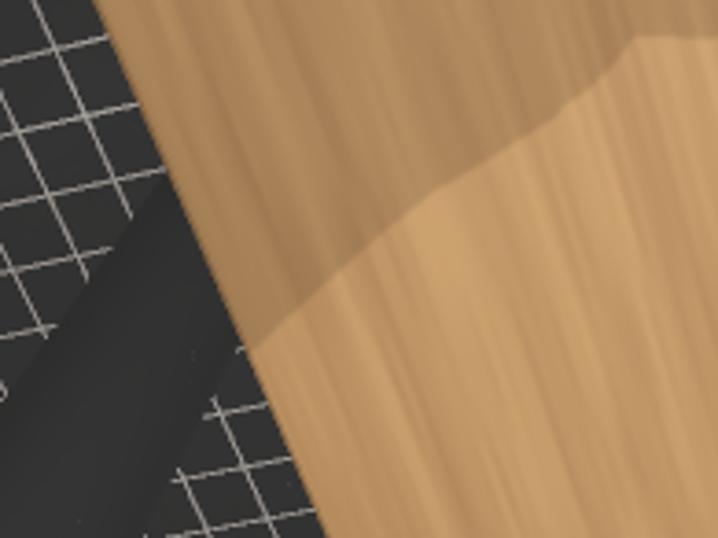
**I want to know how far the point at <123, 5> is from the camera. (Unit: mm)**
The depth is 319 mm.

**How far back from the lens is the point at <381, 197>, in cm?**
32.9 cm, roughly.

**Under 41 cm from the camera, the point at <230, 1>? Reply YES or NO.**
YES

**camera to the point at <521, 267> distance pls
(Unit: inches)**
I'd say 13.0 in.

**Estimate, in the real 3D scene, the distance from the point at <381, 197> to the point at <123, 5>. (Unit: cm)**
Around 6.3 cm, point to point.

